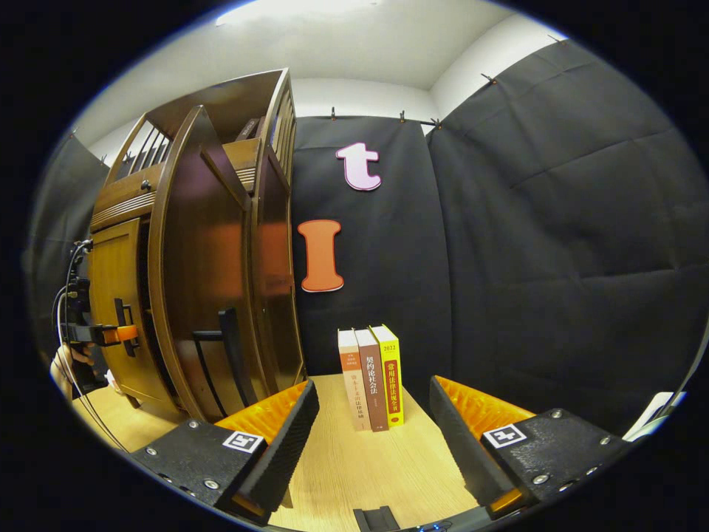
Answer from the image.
Q1. Given point <368, 189> and point <426, 103>, return the one closer to the camera.
A1. point <368, 189>

Q2. How far into the scene is point <314, 213>, counting from the camera? (in centimetres) Roughly is fine. Leave out the unit.
A2. 96

Q3. Let me check the distance from point <559, 285> to point <423, 97>. (in centimetres) Roughly is fine. Leave out the unit.
A3. 244

Q4. which is nearer, point <346, 206> or point <423, 97>
A4. point <346, 206>

Q5. depth from camera for point <559, 285>
(in centimetres) Roughly is fine. Leave out the unit.
A5. 50

Q6. Estimate depth: point <395, 317>. (in centimetres) Roughly is fine. Leave out the unit.
A6. 95

Q7. Estimate the true distance between point <426, 103> and point <314, 213>. (in centimetres) Roughly is fine. Leave out the unit.
A7. 202

